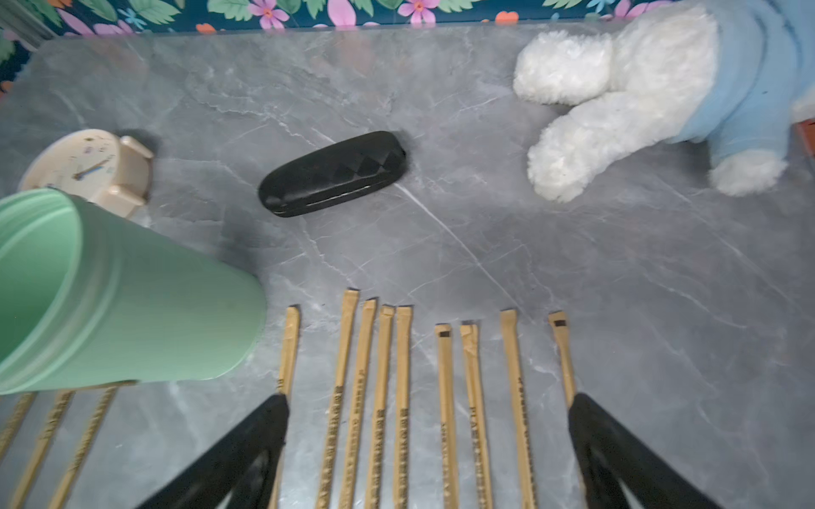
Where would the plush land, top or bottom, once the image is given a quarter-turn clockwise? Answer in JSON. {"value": "bottom"}
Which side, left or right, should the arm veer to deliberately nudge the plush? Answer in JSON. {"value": "right"}
